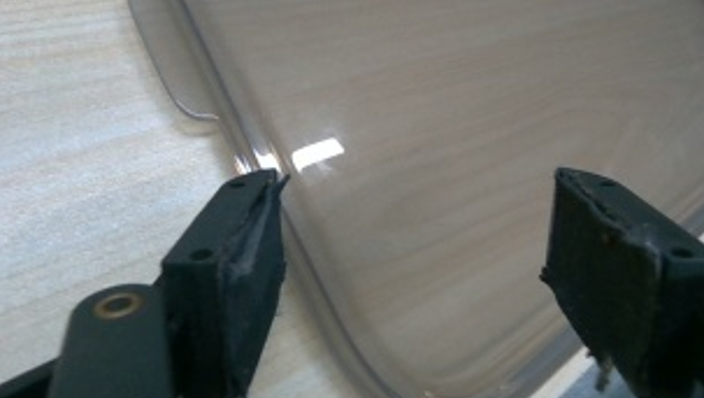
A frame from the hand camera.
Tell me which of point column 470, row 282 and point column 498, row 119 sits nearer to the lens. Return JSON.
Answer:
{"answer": "point column 470, row 282"}
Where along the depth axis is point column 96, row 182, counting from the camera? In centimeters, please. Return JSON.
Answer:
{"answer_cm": 11.4}
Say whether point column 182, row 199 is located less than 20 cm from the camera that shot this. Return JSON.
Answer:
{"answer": true}
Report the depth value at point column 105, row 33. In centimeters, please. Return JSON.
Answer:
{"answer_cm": 12.6}
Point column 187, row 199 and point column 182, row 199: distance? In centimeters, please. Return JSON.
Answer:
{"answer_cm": 0.1}
